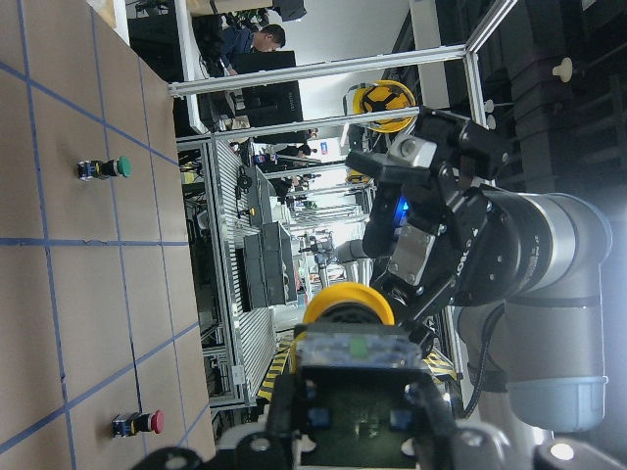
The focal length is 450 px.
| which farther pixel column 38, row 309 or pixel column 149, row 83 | Pixel column 149, row 83 |
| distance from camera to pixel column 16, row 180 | 60.7 cm |
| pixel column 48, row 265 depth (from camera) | 65.5 cm |
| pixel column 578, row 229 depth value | 33.3 cm |
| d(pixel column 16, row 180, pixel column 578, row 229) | 65.8 cm |
